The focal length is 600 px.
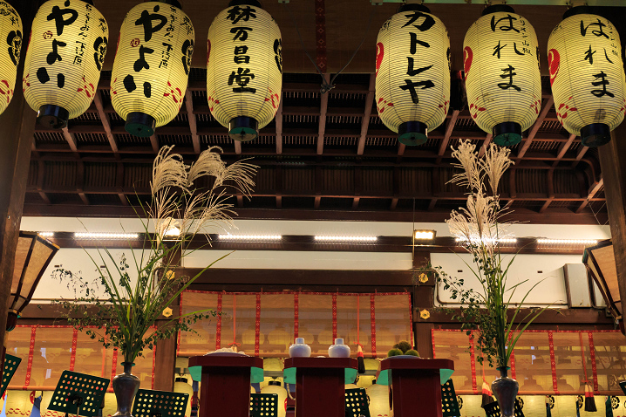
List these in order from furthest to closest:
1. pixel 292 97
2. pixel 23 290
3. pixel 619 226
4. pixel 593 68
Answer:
pixel 292 97, pixel 23 290, pixel 619 226, pixel 593 68

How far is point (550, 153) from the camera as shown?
788 cm

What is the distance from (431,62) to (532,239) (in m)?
5.68

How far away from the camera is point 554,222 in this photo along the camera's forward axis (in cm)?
834

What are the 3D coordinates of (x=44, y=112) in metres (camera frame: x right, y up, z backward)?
(-1.33, 0.47, -2.95)

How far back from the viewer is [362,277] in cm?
787

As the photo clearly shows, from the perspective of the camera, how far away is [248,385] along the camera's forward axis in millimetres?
3495

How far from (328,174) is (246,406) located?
499 centimetres

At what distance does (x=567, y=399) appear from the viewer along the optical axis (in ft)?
24.3

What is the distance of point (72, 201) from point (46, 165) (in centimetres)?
59

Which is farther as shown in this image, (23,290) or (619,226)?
(23,290)

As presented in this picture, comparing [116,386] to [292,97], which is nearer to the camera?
[116,386]

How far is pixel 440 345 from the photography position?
7589mm

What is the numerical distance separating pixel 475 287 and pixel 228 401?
5.24 metres

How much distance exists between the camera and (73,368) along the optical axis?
7.32 m

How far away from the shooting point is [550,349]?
303 inches

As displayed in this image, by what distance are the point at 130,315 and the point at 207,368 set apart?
0.56m

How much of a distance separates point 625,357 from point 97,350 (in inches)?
264

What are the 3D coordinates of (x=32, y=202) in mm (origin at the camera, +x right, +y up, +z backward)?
(-3808, 77, -8156)

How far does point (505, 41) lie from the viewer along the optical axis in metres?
3.21

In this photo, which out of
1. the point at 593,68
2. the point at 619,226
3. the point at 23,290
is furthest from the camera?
the point at 23,290

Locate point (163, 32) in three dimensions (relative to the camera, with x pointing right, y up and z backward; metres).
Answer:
(-0.82, 0.96, -3.26)

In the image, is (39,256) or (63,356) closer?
(39,256)
